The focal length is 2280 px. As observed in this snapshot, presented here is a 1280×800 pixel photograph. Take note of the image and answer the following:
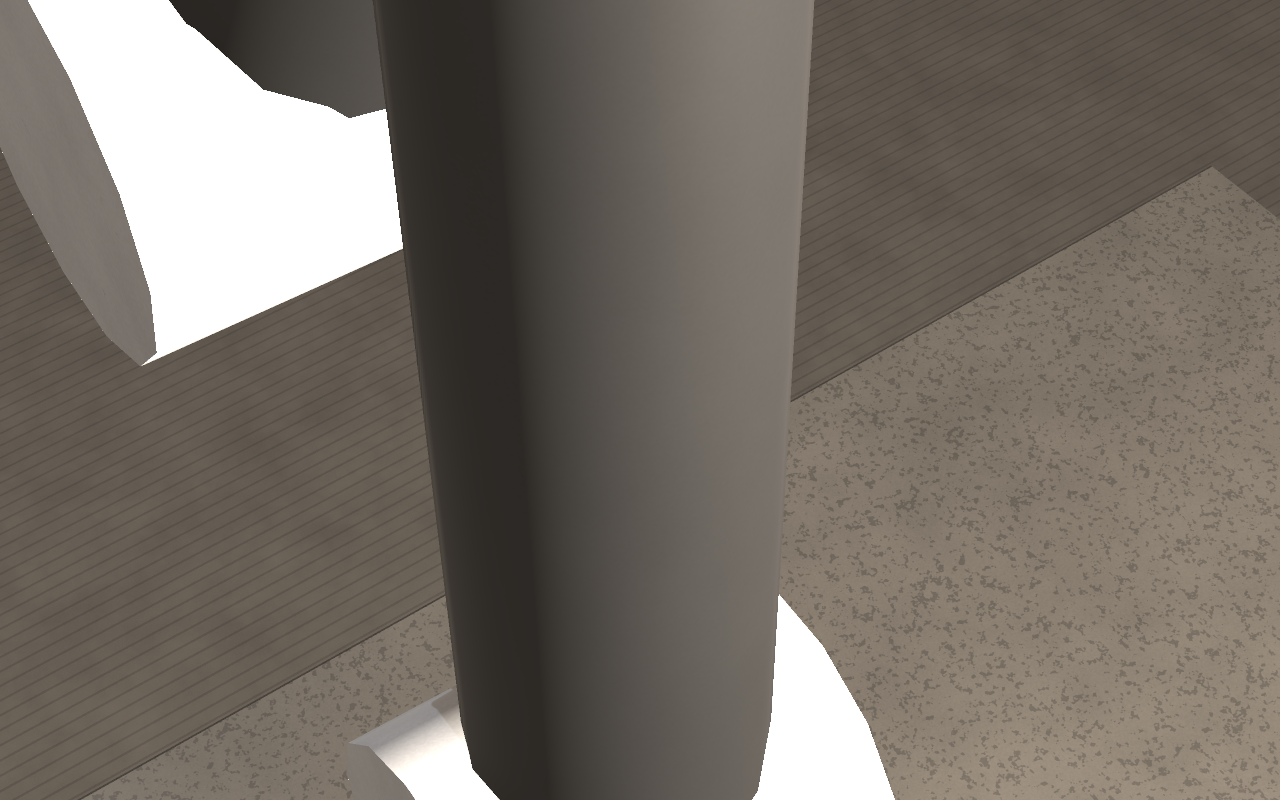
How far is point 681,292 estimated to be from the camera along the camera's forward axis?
0.341 metres

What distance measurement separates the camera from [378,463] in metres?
1.898

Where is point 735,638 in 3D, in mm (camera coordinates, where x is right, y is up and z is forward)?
(18, -44, 419)

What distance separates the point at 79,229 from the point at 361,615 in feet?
4.684

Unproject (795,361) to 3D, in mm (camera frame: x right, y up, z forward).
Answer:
(135, 33, 1973)

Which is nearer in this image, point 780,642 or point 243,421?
point 780,642

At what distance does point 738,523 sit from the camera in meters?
0.393

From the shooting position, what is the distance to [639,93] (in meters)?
0.308

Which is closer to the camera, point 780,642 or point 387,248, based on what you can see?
point 387,248

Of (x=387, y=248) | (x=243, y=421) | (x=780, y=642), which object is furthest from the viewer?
(x=243, y=421)

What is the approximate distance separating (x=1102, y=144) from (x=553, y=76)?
75.18 inches

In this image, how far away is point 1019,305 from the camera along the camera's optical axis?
0.858 m

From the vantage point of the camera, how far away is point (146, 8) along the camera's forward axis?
1.150 feet

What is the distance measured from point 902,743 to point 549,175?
447 millimetres

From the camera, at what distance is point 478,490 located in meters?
0.383

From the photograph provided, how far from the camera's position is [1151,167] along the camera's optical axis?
6.993 feet

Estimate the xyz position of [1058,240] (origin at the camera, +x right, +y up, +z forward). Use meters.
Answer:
(0.380, 0.145, 2.069)

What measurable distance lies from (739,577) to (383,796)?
12.2 cm

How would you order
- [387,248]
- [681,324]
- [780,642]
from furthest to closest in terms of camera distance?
[780,642] > [387,248] > [681,324]

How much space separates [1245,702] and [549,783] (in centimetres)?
37.0

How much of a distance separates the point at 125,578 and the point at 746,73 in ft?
5.166

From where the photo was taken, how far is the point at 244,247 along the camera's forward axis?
14.42 inches
